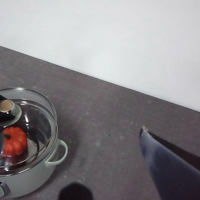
Say the move that gets the fingers lined up with the pumpkin near x=14, y=141. Give it in m. Round it. Format: JSON Positive means right and down.
Answer:
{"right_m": -0.15, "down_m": 0.21}
What's the along-axis gap between the gripper tips and the pumpkin near x=14, y=141 (m)? Round it. Format: JSON
Answer:
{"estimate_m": 0.30}
